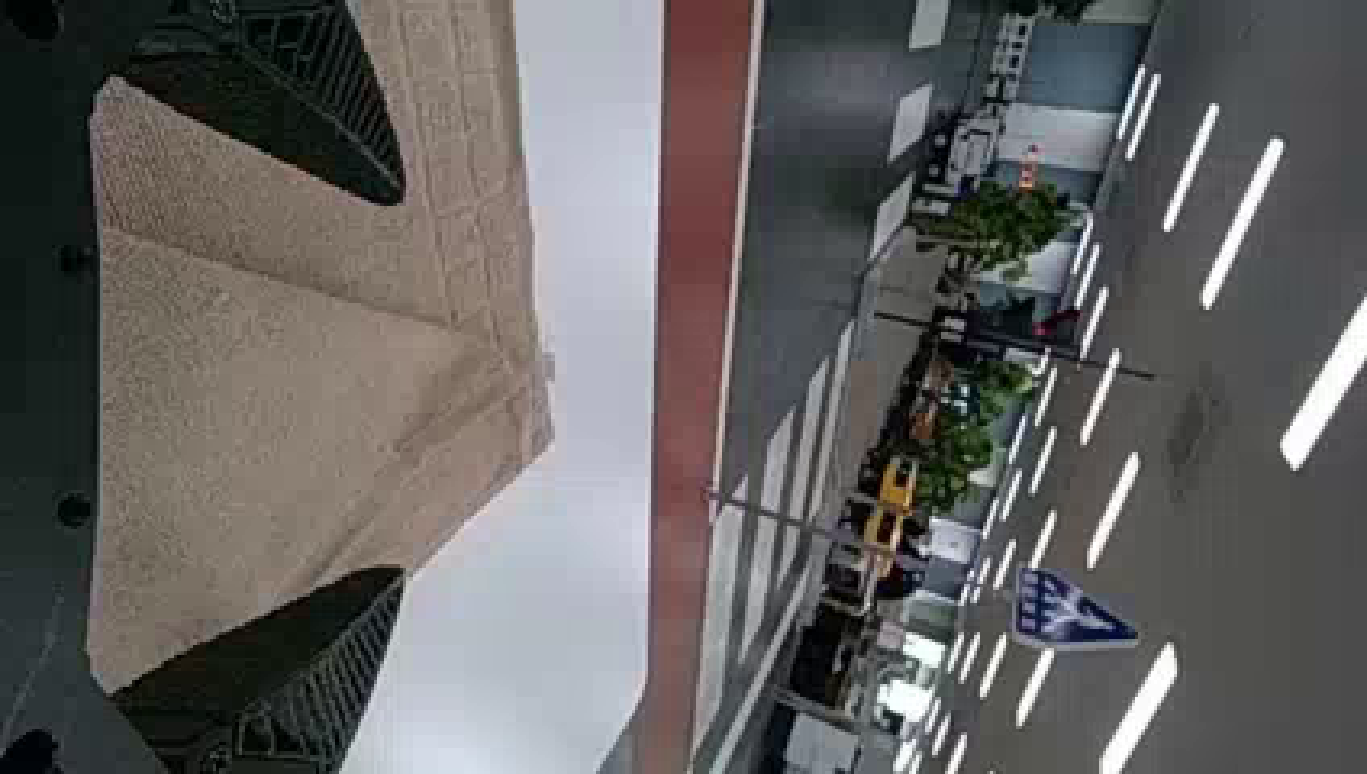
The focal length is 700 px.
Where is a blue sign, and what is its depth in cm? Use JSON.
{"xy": [1062, 620], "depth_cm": 298.4}
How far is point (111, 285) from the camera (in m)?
0.211
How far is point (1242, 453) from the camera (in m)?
4.126
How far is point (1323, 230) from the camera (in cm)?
391.4
